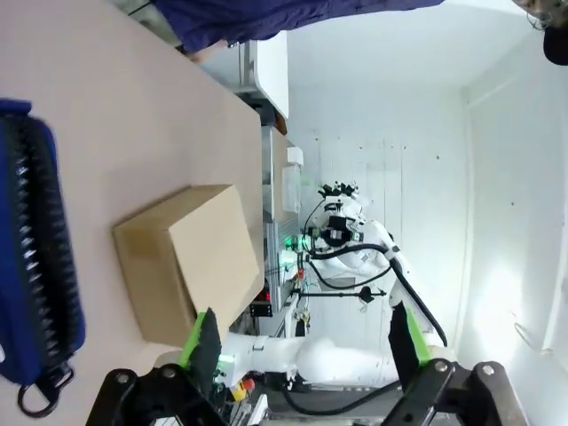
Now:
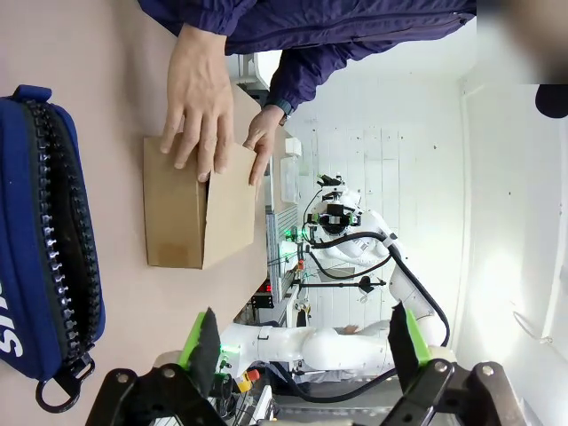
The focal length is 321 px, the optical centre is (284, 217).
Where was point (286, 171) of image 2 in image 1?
[287, 180]
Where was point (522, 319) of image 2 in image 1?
[522, 331]
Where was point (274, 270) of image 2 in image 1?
[273, 279]
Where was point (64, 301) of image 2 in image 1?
[42, 310]
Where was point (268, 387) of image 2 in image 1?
[264, 395]
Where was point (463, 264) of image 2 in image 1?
[465, 274]
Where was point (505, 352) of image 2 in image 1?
[505, 364]
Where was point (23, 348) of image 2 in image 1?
[5, 353]
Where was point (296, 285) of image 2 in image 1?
[296, 294]
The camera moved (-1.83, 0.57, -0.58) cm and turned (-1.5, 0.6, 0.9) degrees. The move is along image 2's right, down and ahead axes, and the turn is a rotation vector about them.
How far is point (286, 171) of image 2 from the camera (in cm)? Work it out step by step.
Match in image 1: (287, 180)
Lens distortion: small
With the camera's turn undone = (287, 180) rotated by (1.5, -0.6, -0.9) degrees = (283, 171)
Parallax in x = 283 - 286 = -3 px, too small to triangulate
Depth ≈ 224.9 cm
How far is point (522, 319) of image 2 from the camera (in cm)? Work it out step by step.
Match in image 1: (522, 331)
Lens distortion: too large to triangulate
Depth ≈ 196.0 cm
